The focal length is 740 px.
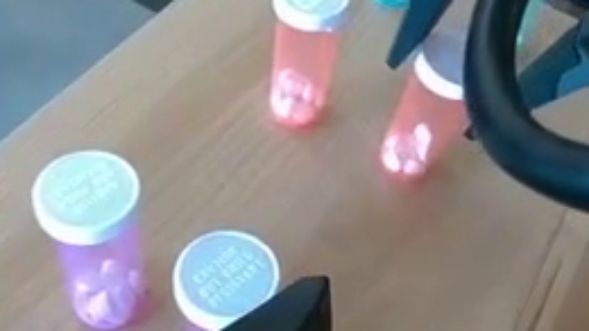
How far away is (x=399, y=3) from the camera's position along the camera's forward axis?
0.357m

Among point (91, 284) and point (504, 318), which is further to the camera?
point (504, 318)

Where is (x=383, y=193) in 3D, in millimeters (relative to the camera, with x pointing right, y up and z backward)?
(35, -11, -287)

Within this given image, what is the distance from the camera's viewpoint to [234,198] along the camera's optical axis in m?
0.279

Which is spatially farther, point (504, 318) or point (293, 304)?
point (504, 318)

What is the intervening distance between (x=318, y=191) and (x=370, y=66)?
7.4cm

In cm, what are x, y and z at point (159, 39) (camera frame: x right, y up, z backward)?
(-5.6, 5.3, -32.8)

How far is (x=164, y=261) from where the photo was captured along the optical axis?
261 mm

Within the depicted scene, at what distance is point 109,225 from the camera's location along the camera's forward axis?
198mm

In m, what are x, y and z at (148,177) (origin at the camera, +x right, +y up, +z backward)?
(-0.052, -0.005, -0.282)

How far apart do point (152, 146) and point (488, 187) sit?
0.133 metres

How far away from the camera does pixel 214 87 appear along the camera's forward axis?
0.313 m

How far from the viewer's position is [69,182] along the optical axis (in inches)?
8.01

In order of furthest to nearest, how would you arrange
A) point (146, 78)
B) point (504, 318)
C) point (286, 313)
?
1. point (146, 78)
2. point (504, 318)
3. point (286, 313)

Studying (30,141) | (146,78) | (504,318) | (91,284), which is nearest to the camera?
(91,284)

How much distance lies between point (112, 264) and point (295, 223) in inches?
3.11

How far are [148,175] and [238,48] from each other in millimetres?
77

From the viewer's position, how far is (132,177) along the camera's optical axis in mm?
206

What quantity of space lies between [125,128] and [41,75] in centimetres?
139.5

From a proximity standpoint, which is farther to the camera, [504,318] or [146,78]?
[146,78]

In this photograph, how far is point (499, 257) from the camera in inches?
10.72

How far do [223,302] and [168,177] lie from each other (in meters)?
0.104

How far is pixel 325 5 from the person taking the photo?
0.863 ft
